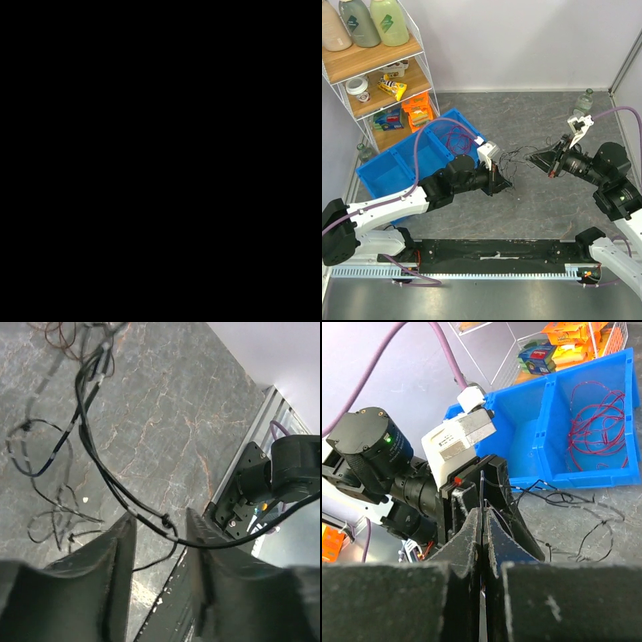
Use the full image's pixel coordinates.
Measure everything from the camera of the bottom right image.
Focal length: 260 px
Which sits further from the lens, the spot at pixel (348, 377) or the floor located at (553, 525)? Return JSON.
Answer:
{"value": "spot at pixel (348, 377)"}
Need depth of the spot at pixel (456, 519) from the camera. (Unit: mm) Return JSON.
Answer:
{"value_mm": 248}
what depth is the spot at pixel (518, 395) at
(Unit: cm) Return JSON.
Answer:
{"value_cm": 61.2}
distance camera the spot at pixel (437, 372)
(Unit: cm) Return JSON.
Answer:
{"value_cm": 78.3}
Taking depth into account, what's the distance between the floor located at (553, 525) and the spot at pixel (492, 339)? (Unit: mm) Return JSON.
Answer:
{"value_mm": 625}
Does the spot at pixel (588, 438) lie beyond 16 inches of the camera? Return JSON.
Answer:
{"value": true}
